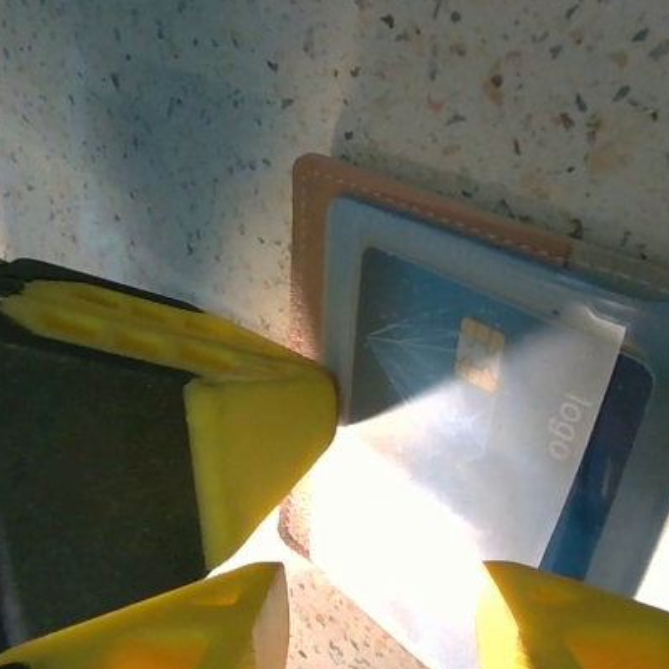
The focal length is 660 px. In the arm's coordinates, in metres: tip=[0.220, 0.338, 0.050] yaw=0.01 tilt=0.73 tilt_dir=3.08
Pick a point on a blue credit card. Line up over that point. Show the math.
Blue credit card: pixel (495, 382)
Where the gripper would land: (497, 498)
Gap right in the picture ≈ -0.002 m
Gap up in the picture ≈ 0.021 m
Picture right, in the arm's axes = (cos(yaw), sin(yaw)) = (cos(0.01), sin(0.01)) = (1.000, 0.010)
Picture up, in the arm's axes = (-sin(yaw), cos(yaw)) = (-0.010, 1.000)
Move = gap right × picture right + gap up × picture up = -0.002 × (1.000, 0.010) + 0.021 × (-0.010, 1.000) = (-0.002, 0.021) m
New position = tip + move = (0.220, 0.338) + (-0.002, 0.021) = (0.218, 0.359) m
Length of the move = √((-0.002)² + 0.021²) = 0.021 m
Lined up already (within 0.02 m)? 0.021 ≥ 0.02, so no
